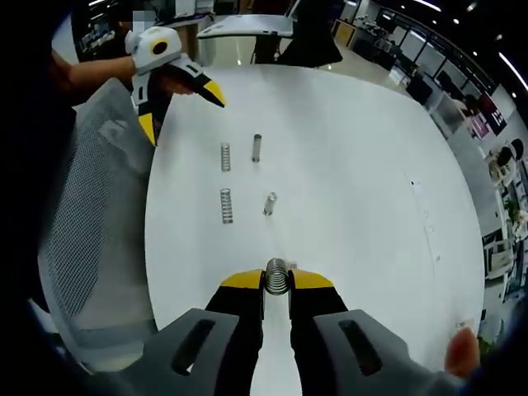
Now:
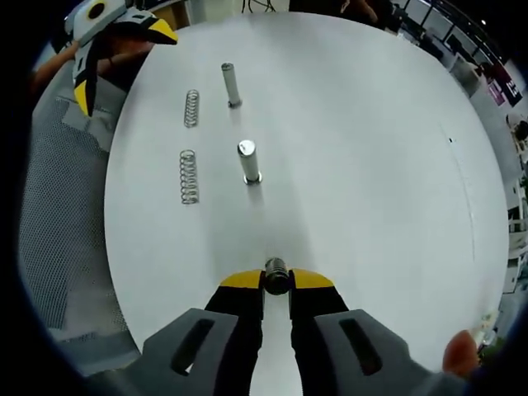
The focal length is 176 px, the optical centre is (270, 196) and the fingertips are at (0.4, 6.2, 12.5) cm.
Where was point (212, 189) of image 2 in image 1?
[242, 216]
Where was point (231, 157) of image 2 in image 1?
[254, 196]
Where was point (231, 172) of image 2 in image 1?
[254, 206]
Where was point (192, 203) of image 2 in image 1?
[229, 224]
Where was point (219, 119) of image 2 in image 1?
[245, 167]
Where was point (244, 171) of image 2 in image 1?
[264, 206]
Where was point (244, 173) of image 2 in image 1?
[264, 207]
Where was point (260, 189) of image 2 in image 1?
[272, 219]
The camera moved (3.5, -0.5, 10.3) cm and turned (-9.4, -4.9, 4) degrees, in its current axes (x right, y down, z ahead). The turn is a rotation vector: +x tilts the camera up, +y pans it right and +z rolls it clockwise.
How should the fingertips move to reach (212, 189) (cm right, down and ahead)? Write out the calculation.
Match in image 1: (242, 216)
Lens distortion: small
Corrected for the turn = (242, 216) rotated by (9.4, 4.9, -4) degrees = (258, 188)
Shift in x = 258 − 212 = 46 px
Pixels from centre = 258 − 270 = -12 px
Depth = (focal length × move right − pixels from centre × move ahead) ÷ shift = (176 × 3.5 − (-12) × 10.3) ÷ 46 = (616 − (-123.6)) ÷ 46 = 739.6 ÷ 46 = 16.1 cm
Right of the camera ≈ -5.5 cm
Down from the camera ≈ -0.7 cm
From the fingertips = (right, down, depth) − fingertips = (-5.5, -0.7, 16.1) − (0.4, 6.2, 12.5) = (-5.9, -6.9, 3.6) cm
Would the fingertips close on that exact spot? no
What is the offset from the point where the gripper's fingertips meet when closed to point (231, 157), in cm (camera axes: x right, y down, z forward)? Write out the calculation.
Match in image 1: (254, 196)
Lens distortion: small
Corrected for the turn = (254, 196) rotated by (9.4, 4.9, -4) degrees = (268, 168)
Shift in x = 268 − 231 = 37 px
Pixels from centre = 268 − 270 = -2 px
Depth = (focal length × move right − pixels from centre × move ahead) ÷ shift = (176 × 3.5 − (-2) × 10.3) ÷ 37 = (616 − (-20.6)) ÷ 37 = 636.6 ÷ 37 = 17.2 cm
Right of the camera ≈ -3.9 cm
Down from the camera ≈ -4.0 cm
From the fingertips = (right, down, depth) − fingertips = (-3.9, -4.0, 17.2) − (0.4, 6.2, 12.5) = (-4.3, -10.2, 4.7) cm
Would the fingertips close on that exact spot? no
